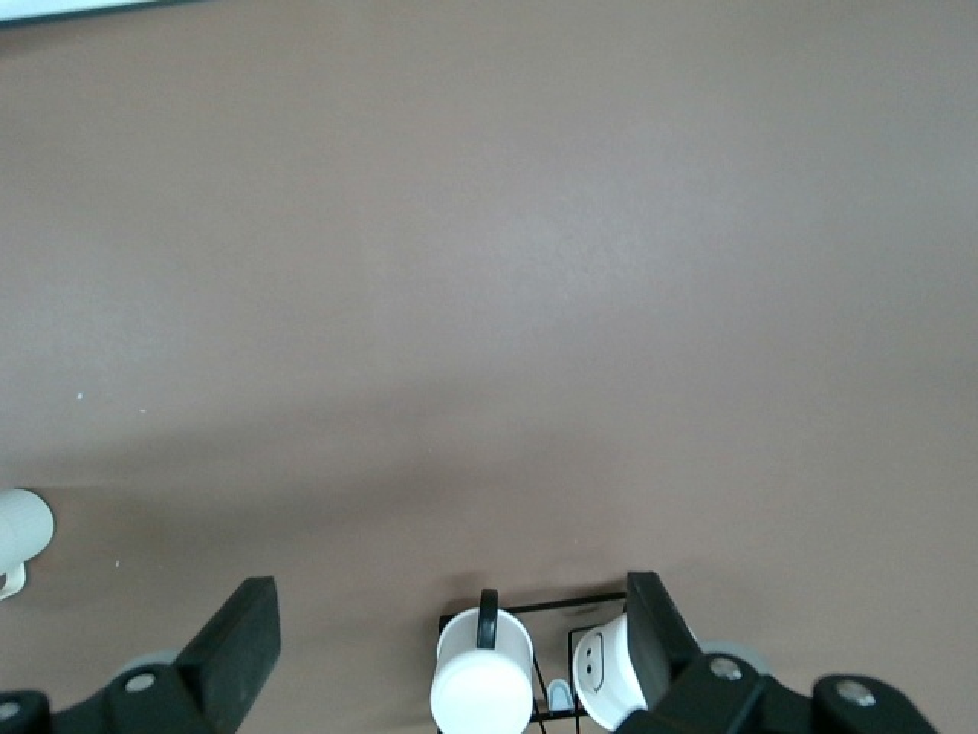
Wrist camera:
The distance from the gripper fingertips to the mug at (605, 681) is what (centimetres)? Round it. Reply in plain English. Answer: Straight-line range from the fingertips to the mug at (605, 681): 43 cm.
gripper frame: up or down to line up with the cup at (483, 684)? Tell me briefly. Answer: Move down.
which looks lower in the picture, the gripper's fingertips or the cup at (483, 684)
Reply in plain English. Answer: In the picture, the cup at (483, 684) appears lower than the gripper's fingertips.
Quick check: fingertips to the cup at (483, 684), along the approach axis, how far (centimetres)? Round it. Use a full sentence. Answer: Along where the gripper points, the separation between its tips and the cup at (483, 684) is 30 cm.
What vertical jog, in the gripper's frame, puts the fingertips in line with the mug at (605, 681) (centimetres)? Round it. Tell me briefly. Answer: The gripper should go 25 cm down.
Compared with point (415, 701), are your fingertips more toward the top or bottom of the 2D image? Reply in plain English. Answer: The fingertips are closer to the top edge than point (415, 701).
